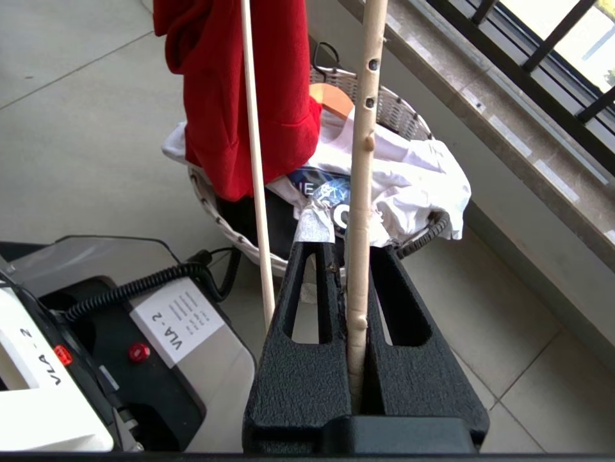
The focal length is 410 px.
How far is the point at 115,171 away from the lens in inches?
37.18

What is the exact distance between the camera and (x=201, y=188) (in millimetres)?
602

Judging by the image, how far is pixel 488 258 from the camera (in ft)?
3.200

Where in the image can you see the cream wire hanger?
[362, 193]

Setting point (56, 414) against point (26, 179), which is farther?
point (26, 179)

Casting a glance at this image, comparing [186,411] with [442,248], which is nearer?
[186,411]

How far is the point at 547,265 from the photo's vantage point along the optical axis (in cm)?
87.3

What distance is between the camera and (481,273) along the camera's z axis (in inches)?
37.83

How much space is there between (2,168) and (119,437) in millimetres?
808

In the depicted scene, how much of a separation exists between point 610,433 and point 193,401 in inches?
34.49

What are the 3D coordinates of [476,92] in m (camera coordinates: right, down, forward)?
(0.320, -0.260, 0.784)

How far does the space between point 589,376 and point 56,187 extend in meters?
1.248

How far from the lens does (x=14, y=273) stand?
42.5cm

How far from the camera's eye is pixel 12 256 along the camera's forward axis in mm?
635

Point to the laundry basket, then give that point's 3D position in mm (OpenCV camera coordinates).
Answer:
(404,115), at (159, -189, 682)

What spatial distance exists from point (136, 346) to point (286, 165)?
0.332m

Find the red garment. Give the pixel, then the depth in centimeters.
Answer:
[283,102], 47.2 centimeters

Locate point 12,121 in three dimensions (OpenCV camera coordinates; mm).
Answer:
(-687, -255, 956)

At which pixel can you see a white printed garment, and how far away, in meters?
[423,179], 0.603 meters

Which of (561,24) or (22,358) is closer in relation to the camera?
(22,358)

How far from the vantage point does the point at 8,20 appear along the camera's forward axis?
41.24 inches
